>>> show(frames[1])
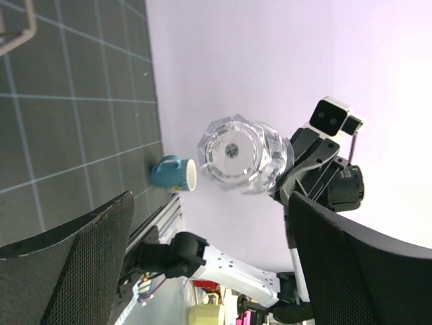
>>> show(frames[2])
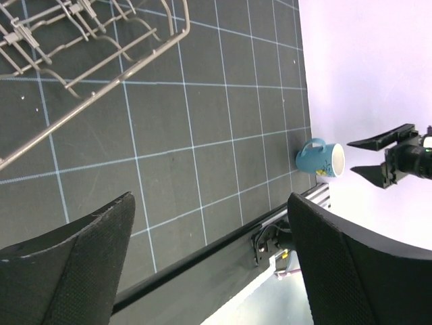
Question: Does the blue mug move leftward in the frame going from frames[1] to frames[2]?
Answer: No

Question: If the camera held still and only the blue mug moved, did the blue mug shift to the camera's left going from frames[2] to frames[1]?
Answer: Yes

